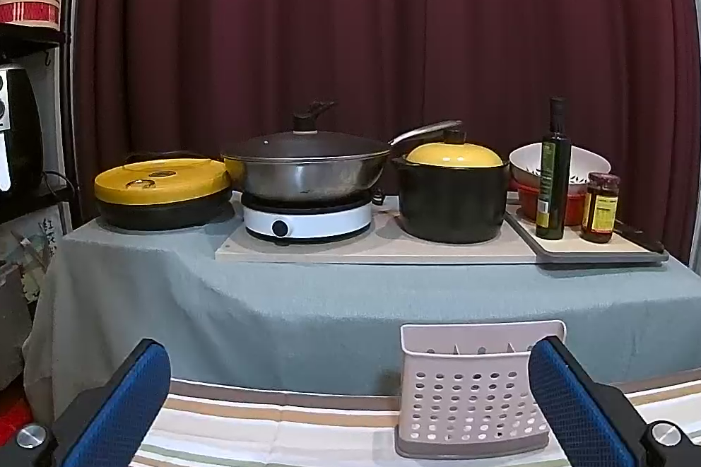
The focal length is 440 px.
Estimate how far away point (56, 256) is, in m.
0.698
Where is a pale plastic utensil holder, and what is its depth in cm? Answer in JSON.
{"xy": [465, 384], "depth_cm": 40.8}
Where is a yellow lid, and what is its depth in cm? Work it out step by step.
Pixel: (438, 155)
Edge pixels: (408, 153), (498, 156)
Size in pixels = sqrt((498 - 408)^2 + (156 - 153)^2) = 90 px
True size ≈ 17.1 cm
Distance = focal length * true size / size in pixels = 440 * 17.1 / 90 = 83.6 cm
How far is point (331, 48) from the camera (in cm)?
108.8
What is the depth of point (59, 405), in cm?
66.2
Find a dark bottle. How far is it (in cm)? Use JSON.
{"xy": [555, 145], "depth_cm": 72.6}
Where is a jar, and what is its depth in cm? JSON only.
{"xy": [603, 190], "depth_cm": 71.7}
